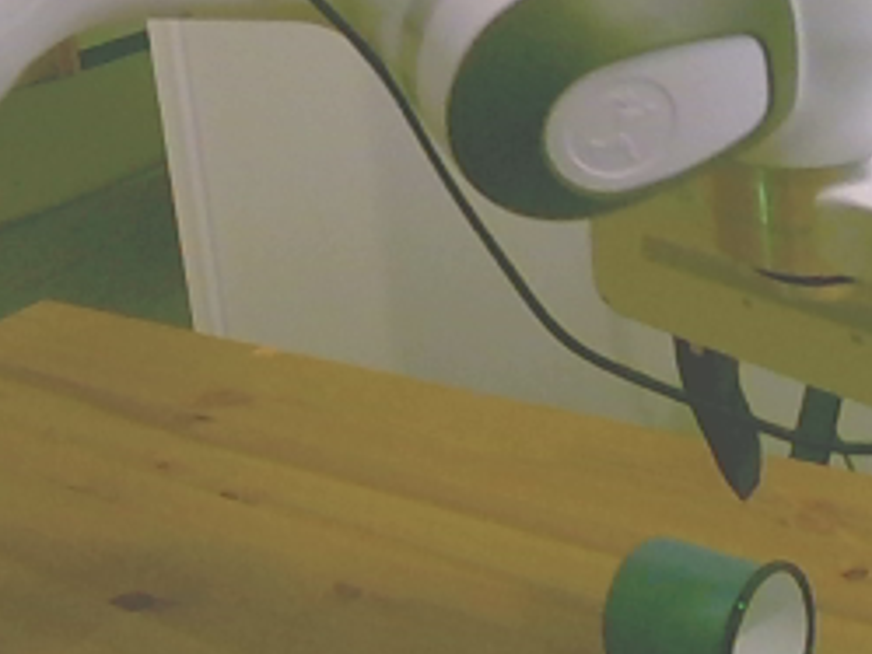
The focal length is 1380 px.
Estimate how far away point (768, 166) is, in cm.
44.6
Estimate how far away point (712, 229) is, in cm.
48.1
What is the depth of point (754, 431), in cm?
59.8
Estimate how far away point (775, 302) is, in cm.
51.3
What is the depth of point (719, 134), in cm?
40.6
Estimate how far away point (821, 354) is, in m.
0.511
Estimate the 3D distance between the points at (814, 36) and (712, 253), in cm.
13.4
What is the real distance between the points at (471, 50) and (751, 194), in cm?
12.7
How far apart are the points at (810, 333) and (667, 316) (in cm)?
6.5
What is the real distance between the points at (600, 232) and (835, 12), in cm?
17.3
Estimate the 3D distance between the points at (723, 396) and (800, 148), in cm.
17.4
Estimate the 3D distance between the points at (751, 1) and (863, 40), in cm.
5.2
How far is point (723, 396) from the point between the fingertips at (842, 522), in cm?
7.5
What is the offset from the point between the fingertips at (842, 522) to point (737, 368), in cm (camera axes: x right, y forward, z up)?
-4.7, -0.7, 6.6
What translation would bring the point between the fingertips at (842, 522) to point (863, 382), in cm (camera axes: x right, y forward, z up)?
-2.6, -7.9, 7.2
